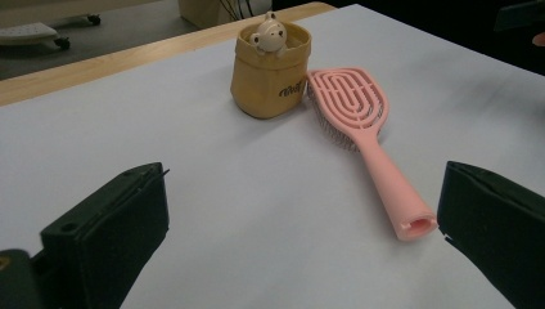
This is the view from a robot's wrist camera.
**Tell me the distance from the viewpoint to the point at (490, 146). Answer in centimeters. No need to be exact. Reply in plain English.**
The point at (490, 146) sits 31cm from the camera.

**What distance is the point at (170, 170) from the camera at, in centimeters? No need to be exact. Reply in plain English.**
The distance from the camera to the point at (170, 170) is 25cm.

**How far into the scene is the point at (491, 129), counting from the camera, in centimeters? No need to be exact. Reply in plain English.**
In camera coordinates, the point at (491, 129) has a depth of 33cm.

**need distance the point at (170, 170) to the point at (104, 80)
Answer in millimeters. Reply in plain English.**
The point at (170, 170) and the point at (104, 80) are 176mm apart.

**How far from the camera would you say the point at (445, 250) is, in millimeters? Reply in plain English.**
The range from the camera to the point at (445, 250) is 215mm.

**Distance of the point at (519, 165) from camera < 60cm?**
yes

